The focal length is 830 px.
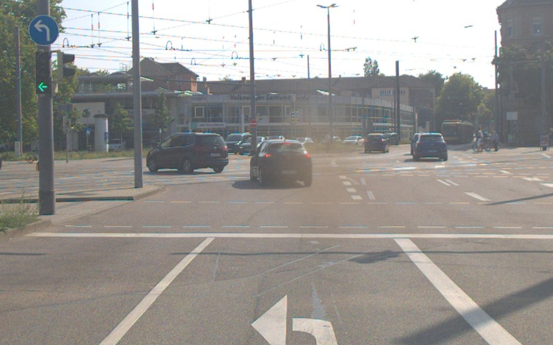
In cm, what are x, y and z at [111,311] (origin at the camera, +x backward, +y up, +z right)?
(-726, -116, -144)

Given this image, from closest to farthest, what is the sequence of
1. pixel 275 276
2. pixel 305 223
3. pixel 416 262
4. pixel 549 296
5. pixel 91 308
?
pixel 91 308 < pixel 549 296 < pixel 275 276 < pixel 416 262 < pixel 305 223

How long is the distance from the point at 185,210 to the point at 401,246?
6.95 meters

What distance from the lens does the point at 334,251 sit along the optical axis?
1148cm

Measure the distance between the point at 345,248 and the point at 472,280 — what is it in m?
2.86

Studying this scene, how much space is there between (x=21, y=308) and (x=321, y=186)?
19.6 meters

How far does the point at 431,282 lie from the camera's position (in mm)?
9158

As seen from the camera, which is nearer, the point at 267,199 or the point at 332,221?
the point at 332,221

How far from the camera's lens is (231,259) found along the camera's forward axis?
10.7 meters

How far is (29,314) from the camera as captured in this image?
23.6 ft

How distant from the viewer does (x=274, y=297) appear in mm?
8192

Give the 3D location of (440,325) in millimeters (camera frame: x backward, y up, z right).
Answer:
(-7129, -1220, 1364)

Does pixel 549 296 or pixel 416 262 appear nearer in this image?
pixel 549 296

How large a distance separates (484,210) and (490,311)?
11.2 metres

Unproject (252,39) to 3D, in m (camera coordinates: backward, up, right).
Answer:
(-65.12, 9.96, -1.90)

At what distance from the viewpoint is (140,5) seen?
936 inches

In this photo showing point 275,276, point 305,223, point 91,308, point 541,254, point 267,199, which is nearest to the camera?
point 91,308

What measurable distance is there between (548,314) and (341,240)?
547 centimetres

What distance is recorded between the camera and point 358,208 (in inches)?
752

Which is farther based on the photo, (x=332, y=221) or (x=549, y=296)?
(x=332, y=221)

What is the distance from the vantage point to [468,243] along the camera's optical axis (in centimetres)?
1269

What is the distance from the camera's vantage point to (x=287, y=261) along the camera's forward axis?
409 inches

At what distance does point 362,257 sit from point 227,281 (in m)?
2.51
